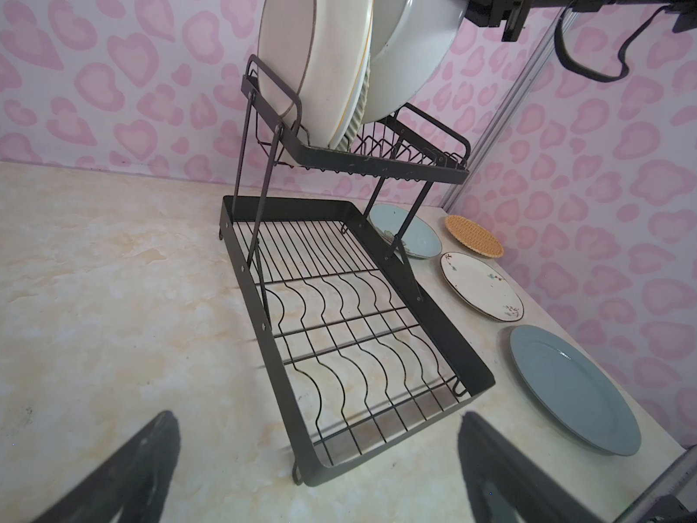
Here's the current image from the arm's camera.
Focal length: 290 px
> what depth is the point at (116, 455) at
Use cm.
6.8 cm
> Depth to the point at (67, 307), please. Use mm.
316 mm
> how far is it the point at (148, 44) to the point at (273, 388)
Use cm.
55.7 cm
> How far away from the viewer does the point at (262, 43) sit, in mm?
322 mm
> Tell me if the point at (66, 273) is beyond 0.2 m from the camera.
yes
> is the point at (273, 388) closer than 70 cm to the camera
yes
